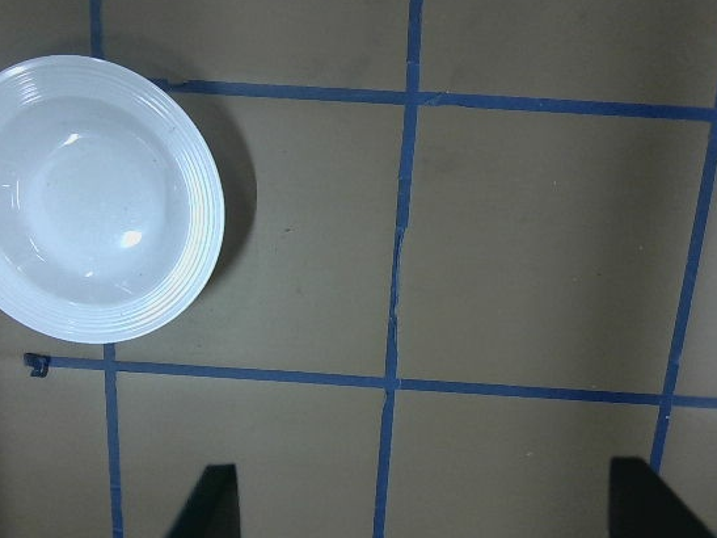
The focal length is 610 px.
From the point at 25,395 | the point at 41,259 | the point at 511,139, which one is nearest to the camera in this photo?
the point at 511,139

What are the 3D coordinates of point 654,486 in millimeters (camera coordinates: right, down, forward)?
(63, 46, 129)

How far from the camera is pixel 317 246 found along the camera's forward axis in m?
0.505

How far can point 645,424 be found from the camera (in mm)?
527

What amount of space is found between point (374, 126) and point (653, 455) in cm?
37.6

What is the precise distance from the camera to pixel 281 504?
0.567 m

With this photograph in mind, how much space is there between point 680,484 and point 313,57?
0.485 meters

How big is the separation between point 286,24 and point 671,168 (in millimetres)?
321

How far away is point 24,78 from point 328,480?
0.412m

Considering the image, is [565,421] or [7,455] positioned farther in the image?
[7,455]

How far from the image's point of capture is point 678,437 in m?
0.528

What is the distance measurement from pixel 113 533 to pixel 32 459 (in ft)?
0.334

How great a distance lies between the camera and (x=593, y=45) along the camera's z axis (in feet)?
1.487

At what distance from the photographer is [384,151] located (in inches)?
18.98

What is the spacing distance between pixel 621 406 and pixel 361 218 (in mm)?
278

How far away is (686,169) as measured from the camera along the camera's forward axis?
47.2 cm

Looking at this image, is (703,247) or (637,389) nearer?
(703,247)

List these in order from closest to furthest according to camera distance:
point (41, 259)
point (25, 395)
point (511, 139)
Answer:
point (511, 139) → point (41, 259) → point (25, 395)

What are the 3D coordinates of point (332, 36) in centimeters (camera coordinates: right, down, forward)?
(-2.0, -17.8, 46.3)

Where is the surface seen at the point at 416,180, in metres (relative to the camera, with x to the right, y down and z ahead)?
(0.046, -0.071, 0.486)

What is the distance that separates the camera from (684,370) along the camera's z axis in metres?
0.512

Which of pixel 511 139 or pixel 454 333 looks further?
pixel 454 333

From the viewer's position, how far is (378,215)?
0.495 metres
